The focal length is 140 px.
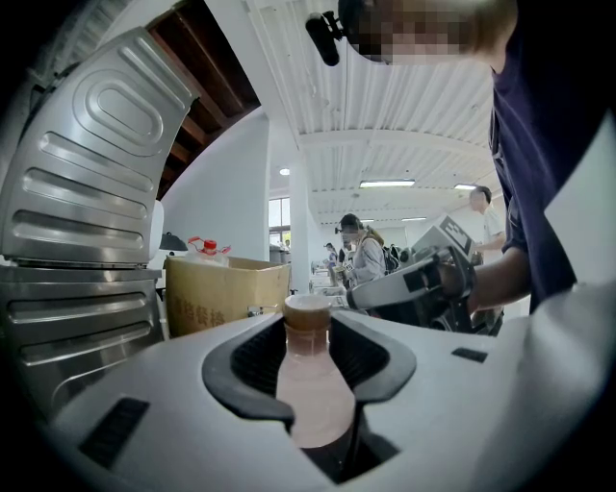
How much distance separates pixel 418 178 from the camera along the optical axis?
114.05 inches

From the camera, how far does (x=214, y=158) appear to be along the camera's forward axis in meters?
1.313

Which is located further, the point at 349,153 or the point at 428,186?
the point at 428,186

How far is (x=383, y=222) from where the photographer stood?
4.959 meters

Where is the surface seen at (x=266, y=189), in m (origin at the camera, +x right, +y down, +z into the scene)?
(-0.367, -0.483, 1.207)

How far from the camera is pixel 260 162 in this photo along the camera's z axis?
121.7 cm

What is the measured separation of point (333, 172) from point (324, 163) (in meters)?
0.381

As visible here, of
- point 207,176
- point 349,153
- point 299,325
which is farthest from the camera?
point 349,153

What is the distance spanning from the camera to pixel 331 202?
170.54 inches

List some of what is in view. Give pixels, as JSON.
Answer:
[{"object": "ribbed metal panel", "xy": [88, 193]}]

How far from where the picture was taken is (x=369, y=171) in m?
2.812

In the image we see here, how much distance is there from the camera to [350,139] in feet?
5.663

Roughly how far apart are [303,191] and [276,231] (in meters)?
2.448

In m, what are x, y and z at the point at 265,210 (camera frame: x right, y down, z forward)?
(-0.360, -0.283, 1.182)

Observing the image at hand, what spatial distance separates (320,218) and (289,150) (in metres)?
3.193

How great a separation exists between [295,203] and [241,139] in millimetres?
1093

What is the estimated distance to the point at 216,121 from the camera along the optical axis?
105.4 centimetres

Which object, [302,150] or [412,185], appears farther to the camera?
[412,185]
